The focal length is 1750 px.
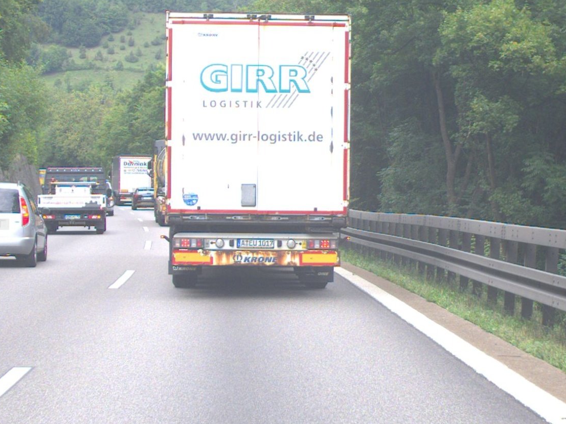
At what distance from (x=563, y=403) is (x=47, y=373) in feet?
14.0

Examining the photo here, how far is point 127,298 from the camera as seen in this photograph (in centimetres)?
2358

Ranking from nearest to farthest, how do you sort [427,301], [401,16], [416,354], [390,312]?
[416,354], [390,312], [427,301], [401,16]

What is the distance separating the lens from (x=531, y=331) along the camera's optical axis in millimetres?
18277

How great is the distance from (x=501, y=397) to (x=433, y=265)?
704 inches

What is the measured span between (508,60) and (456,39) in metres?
10.6

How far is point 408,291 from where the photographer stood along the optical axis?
86.5 ft

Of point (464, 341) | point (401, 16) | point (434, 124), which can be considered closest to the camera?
point (464, 341)

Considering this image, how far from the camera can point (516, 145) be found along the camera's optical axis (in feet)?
162

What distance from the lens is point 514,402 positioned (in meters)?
12.6

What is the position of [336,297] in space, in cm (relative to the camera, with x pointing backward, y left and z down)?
(-2428, -74, 118)

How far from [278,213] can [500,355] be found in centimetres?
776

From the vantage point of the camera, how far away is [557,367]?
15339mm

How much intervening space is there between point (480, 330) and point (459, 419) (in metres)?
7.29

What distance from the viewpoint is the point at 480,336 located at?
715 inches

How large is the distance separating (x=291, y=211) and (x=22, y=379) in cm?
1008

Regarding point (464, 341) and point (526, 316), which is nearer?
point (464, 341)

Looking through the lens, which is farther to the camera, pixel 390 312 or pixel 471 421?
pixel 390 312

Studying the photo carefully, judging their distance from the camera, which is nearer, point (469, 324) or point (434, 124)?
point (469, 324)

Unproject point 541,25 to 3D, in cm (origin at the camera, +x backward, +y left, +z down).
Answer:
(-4338, -640, -457)

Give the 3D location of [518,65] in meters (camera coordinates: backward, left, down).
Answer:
(-42.80, -5.75, -3.55)

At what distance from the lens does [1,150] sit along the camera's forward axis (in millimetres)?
60665

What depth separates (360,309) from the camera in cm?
2234
